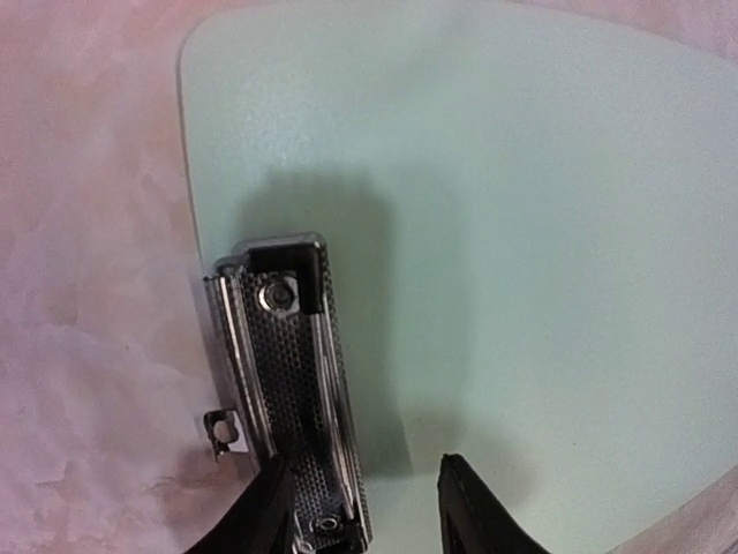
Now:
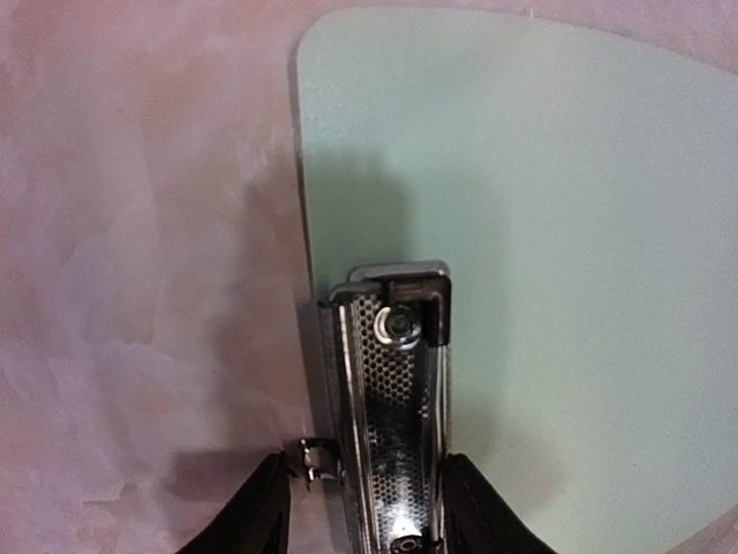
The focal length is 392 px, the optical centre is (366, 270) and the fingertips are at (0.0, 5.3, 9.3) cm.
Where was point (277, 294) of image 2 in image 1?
[174, 274]
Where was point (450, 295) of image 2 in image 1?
[321, 265]
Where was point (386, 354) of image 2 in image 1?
[272, 325]
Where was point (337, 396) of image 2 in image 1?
[227, 365]
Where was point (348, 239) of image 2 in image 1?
[231, 219]
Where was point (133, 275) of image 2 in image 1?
[59, 264]
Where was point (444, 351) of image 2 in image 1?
[327, 319]
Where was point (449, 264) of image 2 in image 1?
[325, 237]
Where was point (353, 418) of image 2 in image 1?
[244, 386]
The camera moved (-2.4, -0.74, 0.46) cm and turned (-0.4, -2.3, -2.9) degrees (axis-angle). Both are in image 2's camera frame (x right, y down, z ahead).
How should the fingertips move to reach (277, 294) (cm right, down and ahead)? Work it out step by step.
Same point in image 1: (174, 274)
Lens distortion: too large to triangulate
Depth by eye ≈ 8.6 cm
Right of the camera = (x - centre x) · depth / focal length = (277 - 366) · 8.6 / 392 = -2.0 cm
Down from the camera = (y - centre y) · depth / focal length = (294 - 270) · 8.6 / 392 = 0.5 cm
Offset = (right, down, depth) - fingertips = (-2.0, 0.5, 8.6) - (0.0, 5.3, 9.3) = (-2.0, -4.8, -0.7) cm
Between the fingers? no
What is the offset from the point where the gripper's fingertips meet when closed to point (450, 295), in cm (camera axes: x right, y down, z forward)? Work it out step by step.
Same point in image 1: (321, 265)
Lens distortion: small
Without the rotation = (321, 265) rotated by (0.4, 2.3, 2.9) degrees = (337, 260)
Parallax in x = 337 - 450 = -113 px
Pixels from centre = 337 - 366 = -29 px
Depth = (focal length · move right - pixels from centre · move ahead) / parallax = (392 · (-2.4) - (-29) · 0.46) / (-113) = (-940.8 - (-13.34)) / (-113) = -927.46 / (-113) = 8.2 cm
Right of the camera = (x - centre x) · depth / focal length = (450 - 366) · 8.2 / 392 = 1.8 cm
Down from the camera = (y - centre y) · depth / focal length = (295 - 270) · 8.2 / 392 = 0.5 cm
Offset = (right, down, depth) - fingertips = (1.8, 0.5, 8.2) - (0.0, 5.3, 9.3) = (1.8, -4.8, -1.1) cm
Between the fingers? no
